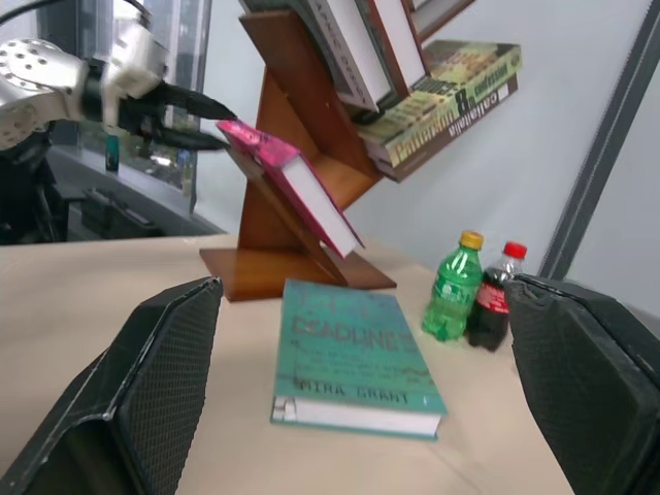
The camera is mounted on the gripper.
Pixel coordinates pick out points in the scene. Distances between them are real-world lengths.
[request] Say how far the spot at (333,87) is from the spot at (217,272). Reply in plain English.
[reply] A straight line from the spot at (333,87) to the spot at (217,272) would be 314 millimeters long.
[request] I'd like the distance from the camera to the spot at (571,370). Reply in plain English.
[reply] The depth of the spot at (571,370) is 72 millimeters.
[request] At what distance from the camera does the spot at (274,116) appear? Reply in plain English.
[reply] The camera's distance to the spot at (274,116) comes out to 662 millimeters.
[request] Tell me the distance from the viewpoint to the spot at (620,472). Reply in plain English.
[reply] The spot at (620,472) has a depth from the camera of 62 millimeters.
[request] The spot at (333,87) is how far from the camera? Reply in plain English.
[reply] Measured from the camera, the spot at (333,87) is 504 millimeters away.
[request] Depth estimate for the spot at (454,108), please. Reply in plain English.
[reply] From the viewpoint of this photo, the spot at (454,108) is 529 millimeters away.
[request] Looking at this photo, what's the depth of the spot at (217,272)? Reply in plain English.
[reply] From the viewpoint of this photo, the spot at (217,272) is 616 millimeters away.
[request] how far is the spot at (571,370) from the spot at (620,472) in real life
Reply in plain English.
[reply] distance from the spot at (620,472) to the spot at (571,370) is roughly 16 millimeters
